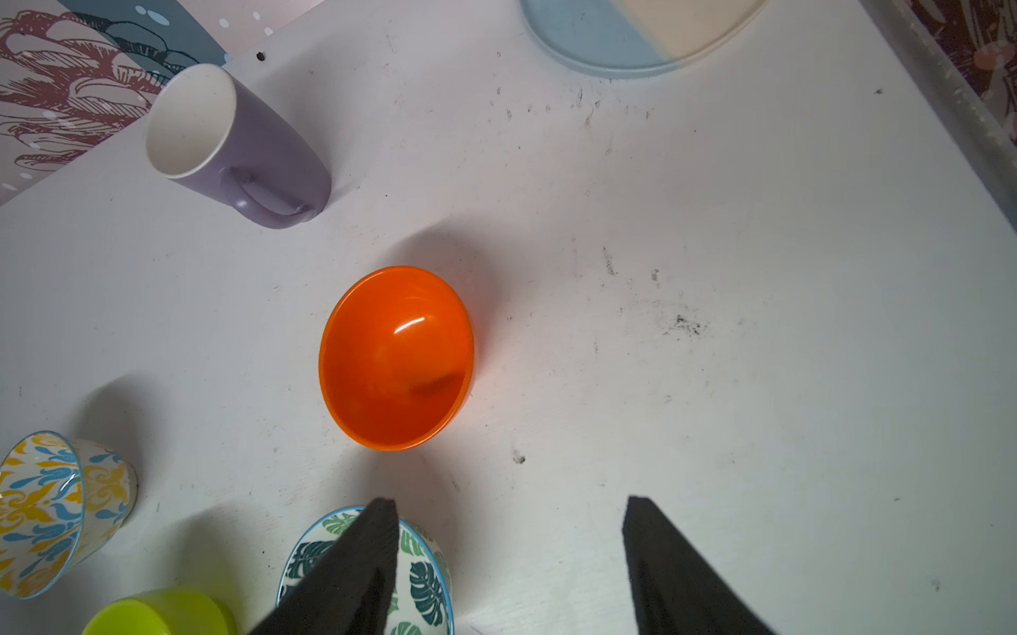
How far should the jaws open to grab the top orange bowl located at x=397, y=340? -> Something like 105 mm.
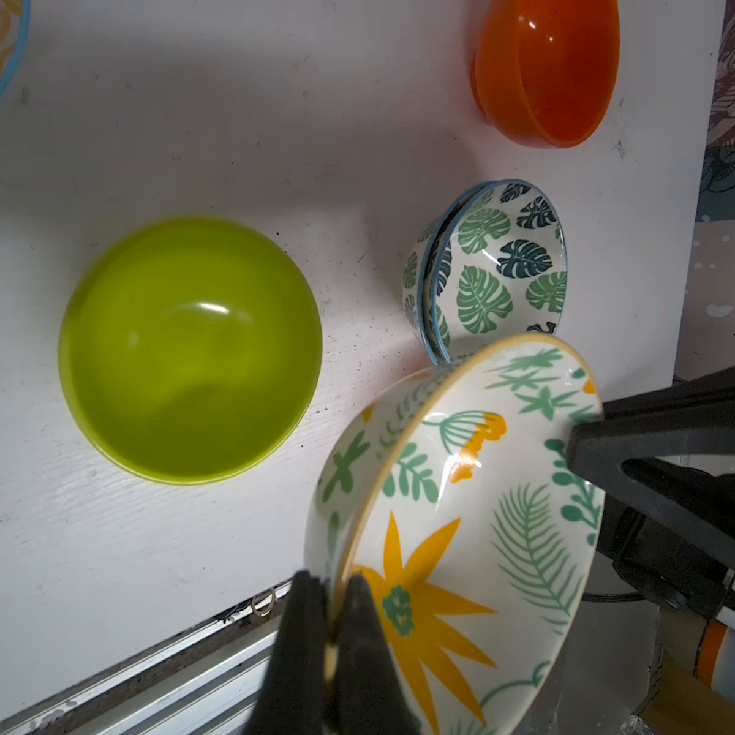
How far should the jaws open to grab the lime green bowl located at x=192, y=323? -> Something like 110 mm.
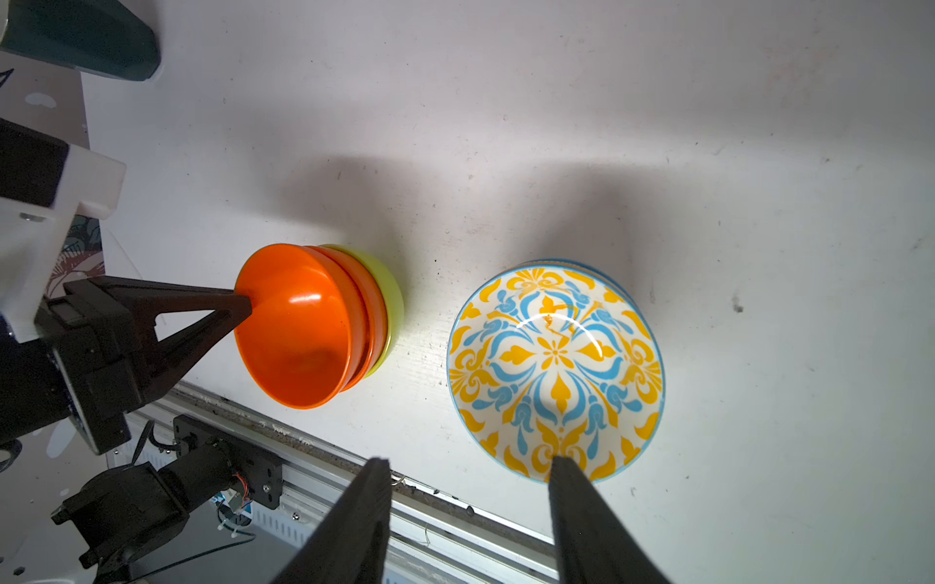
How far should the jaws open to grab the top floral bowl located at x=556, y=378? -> Something like 120 mm.
